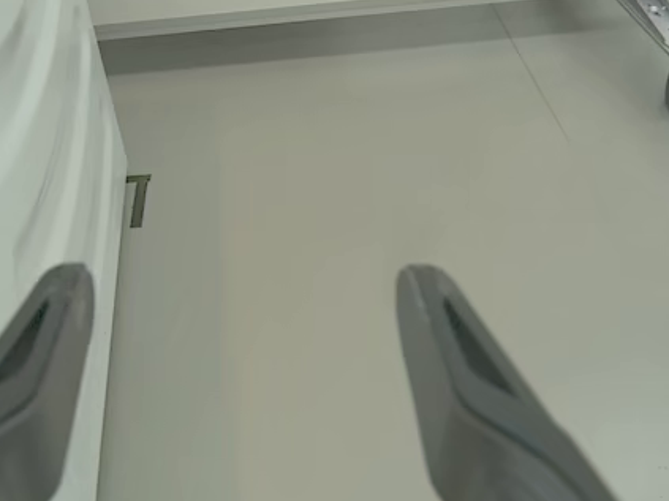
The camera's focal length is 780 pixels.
Depth comparison between the surface at 359,481 and the surface at 481,245: which is farther?
=> The surface at 481,245.
Find the distance between the surface at 54,32 and the camera.
=> 51.4 centimetres.
From the camera, how far is the surface at 57,7?
=> 52.1 centimetres.
Is the surface at 571,324 more in the foreground than the surface at 374,146?
=> Yes.
How much is the distance from the surface at 54,32 to the surface at 374,146?
=> 39.1 centimetres.
Find the depth of the surface at 668,339.
=> 64.4 centimetres.
